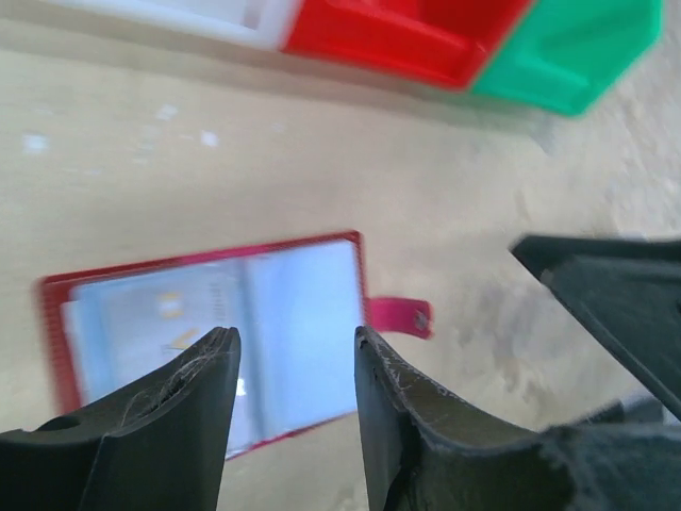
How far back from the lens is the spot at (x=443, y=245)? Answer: Its depth is about 31 cm.
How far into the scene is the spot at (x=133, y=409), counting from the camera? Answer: Its depth is about 8 cm.
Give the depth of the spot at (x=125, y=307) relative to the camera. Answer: The spot at (x=125, y=307) sits about 19 cm away.
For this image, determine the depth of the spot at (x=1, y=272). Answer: The spot at (x=1, y=272) sits about 17 cm away.
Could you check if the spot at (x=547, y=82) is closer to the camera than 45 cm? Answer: yes
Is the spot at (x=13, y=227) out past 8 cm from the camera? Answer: yes
